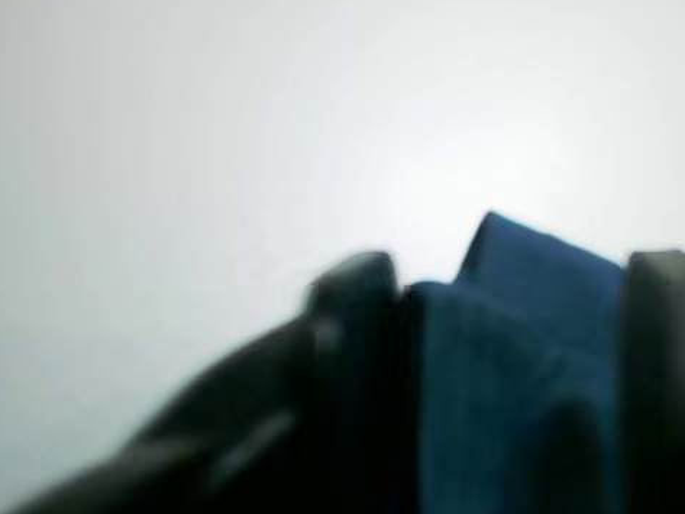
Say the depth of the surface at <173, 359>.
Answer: ~16.5 cm
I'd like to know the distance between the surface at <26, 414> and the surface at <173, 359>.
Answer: ~2.7 cm
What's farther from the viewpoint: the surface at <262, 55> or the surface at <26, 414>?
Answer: The surface at <262, 55>
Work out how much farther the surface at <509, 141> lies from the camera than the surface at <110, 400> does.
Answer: ~2.6 cm
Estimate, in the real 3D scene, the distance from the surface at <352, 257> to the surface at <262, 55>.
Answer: ~5.5 cm
